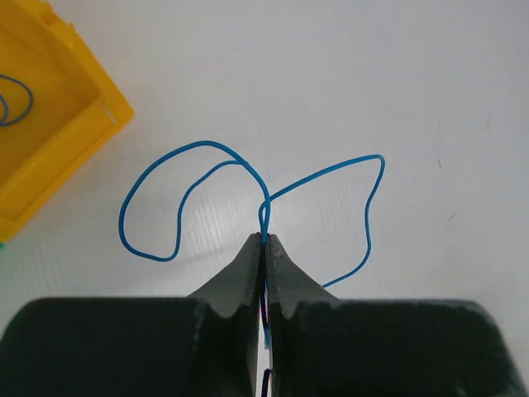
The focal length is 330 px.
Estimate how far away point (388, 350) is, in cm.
3.0
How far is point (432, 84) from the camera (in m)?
0.38
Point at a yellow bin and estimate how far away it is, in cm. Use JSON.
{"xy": [28, 174], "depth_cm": 19.4}
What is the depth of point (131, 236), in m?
0.26
